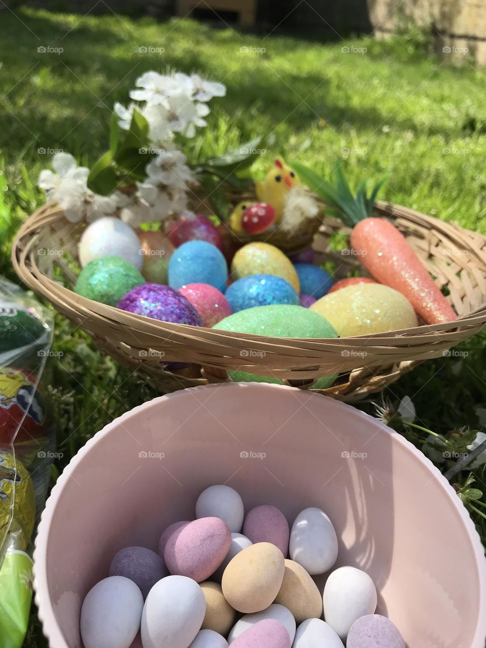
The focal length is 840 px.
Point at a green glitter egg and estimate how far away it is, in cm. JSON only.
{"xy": [275, 329], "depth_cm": 38.8}
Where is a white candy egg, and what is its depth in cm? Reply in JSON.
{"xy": [348, 598], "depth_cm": 34.4}
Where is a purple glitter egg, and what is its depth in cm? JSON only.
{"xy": [160, 305], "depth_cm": 40.1}
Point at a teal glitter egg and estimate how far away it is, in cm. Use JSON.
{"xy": [108, 280], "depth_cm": 42.7}
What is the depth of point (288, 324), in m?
0.390
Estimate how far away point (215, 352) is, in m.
0.357
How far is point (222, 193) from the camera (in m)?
0.510
